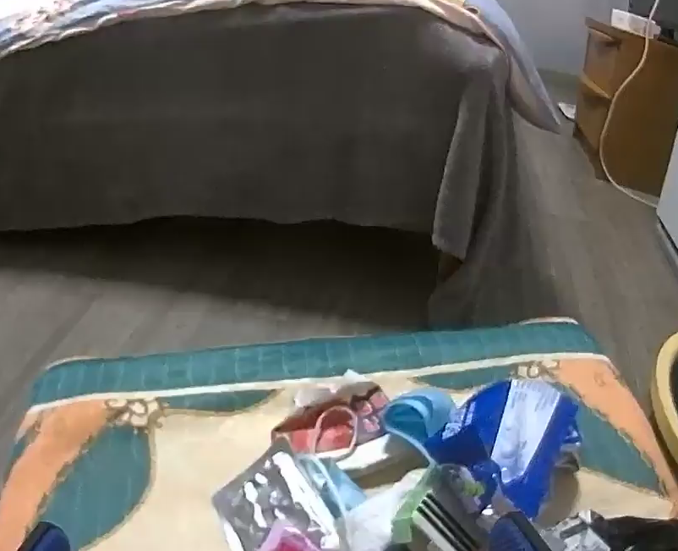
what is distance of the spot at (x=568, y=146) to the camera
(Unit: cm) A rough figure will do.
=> 174
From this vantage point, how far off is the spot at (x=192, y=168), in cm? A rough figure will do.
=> 83
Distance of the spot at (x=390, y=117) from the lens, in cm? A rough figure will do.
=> 72
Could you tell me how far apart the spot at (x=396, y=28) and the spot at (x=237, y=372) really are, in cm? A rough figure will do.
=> 53
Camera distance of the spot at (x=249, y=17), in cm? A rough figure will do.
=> 71
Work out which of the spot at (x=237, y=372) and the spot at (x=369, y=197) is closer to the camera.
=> spot at (x=237, y=372)
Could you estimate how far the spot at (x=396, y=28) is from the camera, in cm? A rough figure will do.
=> 67
